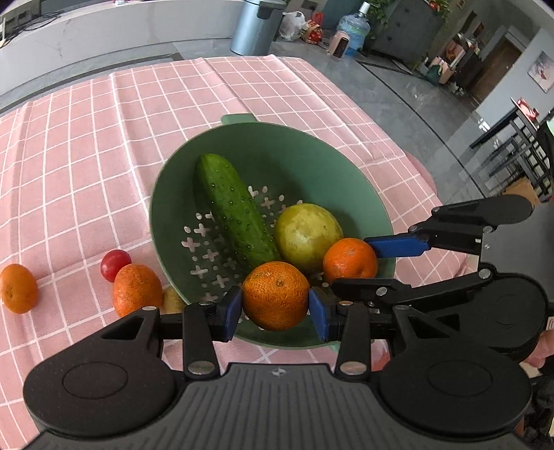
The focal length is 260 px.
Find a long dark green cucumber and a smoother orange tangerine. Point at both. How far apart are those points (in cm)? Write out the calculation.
Long dark green cucumber: pixel (235, 210), depth ≈ 20.3 cm
Smoother orange tangerine: pixel (349, 258), depth ≈ 17.8 cm
Gap across the image ≈ 9.2 cm
Depth gap = 20.3 - 17.8 = 2.5 cm
Total distance = √(gap across the image² + depth gap²) = √(9.2² + 2.5²) = 9.5 cm
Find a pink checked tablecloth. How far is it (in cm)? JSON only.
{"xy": [86, 155], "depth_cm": 23.7}
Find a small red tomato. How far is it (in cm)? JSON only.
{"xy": [115, 265], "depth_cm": 18.0}
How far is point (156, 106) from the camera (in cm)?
30.8
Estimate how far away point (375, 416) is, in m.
0.043
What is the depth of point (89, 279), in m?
0.184
